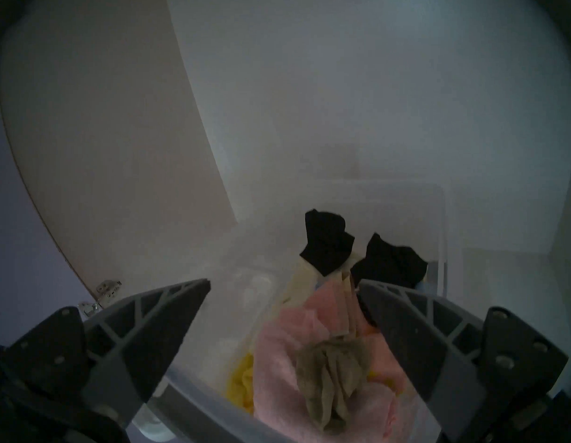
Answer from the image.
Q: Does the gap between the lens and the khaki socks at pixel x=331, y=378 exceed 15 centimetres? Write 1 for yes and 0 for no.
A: 1
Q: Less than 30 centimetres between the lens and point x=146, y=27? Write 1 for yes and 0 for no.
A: 0
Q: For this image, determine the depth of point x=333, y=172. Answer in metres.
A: It's roughly 0.583 metres from the lens.
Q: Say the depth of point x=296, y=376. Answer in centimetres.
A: The depth is 24.1 centimetres.
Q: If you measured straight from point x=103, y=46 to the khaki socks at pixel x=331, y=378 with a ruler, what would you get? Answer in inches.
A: I'd say 30.7 inches.
